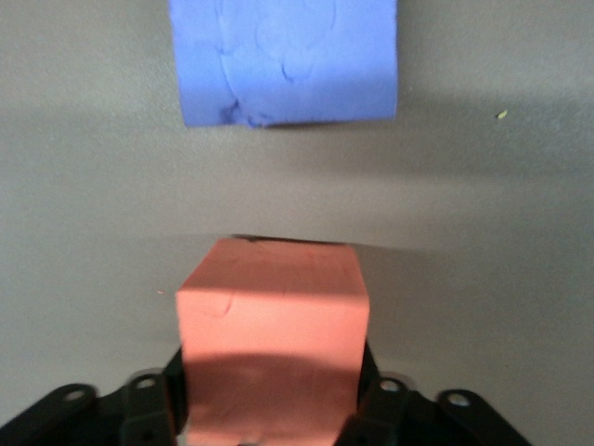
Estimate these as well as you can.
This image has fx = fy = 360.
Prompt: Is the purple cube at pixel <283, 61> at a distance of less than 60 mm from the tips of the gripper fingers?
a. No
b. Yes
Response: a

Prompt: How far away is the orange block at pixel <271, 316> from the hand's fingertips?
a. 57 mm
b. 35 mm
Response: a

